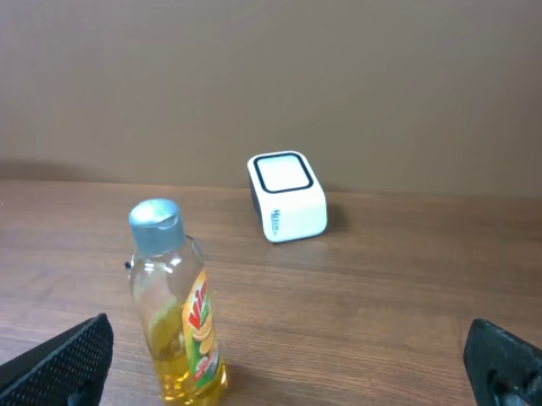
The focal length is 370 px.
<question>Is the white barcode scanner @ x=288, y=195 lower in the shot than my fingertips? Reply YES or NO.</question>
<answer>NO</answer>
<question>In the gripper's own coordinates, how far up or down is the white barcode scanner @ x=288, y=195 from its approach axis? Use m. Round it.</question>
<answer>down: 0.12</answer>
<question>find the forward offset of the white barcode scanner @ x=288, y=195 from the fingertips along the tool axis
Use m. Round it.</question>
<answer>0.37</answer>
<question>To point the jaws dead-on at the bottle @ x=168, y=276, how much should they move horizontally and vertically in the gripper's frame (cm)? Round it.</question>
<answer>left: 8 and down: 7</answer>
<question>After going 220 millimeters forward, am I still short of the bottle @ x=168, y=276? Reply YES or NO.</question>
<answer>NO</answer>
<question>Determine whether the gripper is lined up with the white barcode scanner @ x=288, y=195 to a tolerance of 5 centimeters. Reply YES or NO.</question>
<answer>NO</answer>
